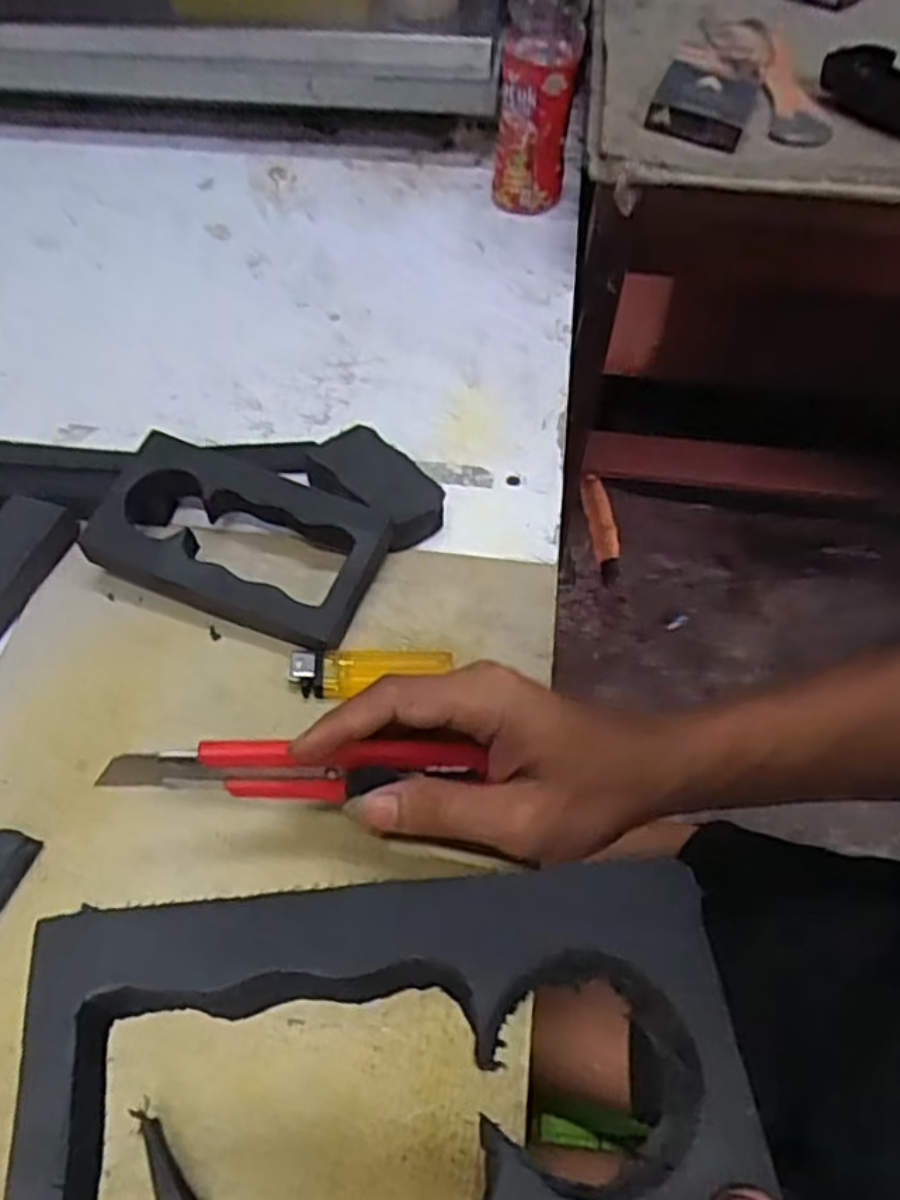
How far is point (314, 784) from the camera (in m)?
0.325
